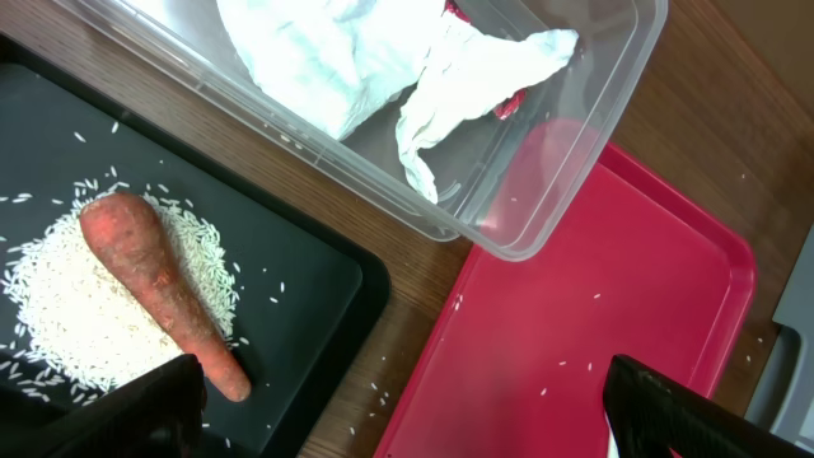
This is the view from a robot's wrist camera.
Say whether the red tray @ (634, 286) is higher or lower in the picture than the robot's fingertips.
higher
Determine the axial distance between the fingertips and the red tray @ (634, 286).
242 millimeters
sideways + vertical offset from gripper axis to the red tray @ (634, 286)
right: 205 millimeters / down: 138 millimeters
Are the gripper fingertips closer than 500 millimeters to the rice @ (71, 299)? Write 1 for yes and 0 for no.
1
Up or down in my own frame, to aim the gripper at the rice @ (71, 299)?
down
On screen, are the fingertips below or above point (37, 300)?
below
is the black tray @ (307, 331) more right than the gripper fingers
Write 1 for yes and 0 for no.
0
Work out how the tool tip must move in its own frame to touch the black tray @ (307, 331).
left: 70 millimeters / down: 118 millimeters / forward: 157 millimeters
